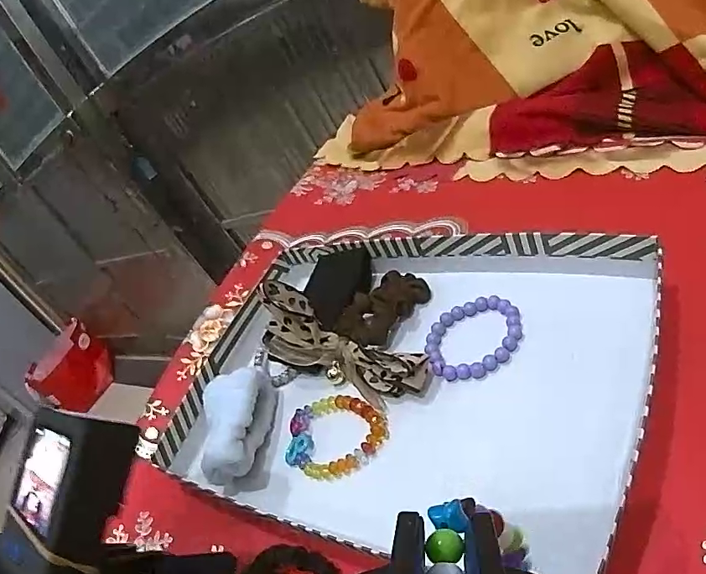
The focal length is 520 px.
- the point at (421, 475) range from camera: 28.2 cm.
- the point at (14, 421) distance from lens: 279.6 cm.
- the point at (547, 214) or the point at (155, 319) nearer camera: The point at (547, 214).
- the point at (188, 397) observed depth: 39.6 cm.
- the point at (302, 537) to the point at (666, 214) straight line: 35.2 cm.
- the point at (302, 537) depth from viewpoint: 29.0 cm.
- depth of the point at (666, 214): 34.6 cm.
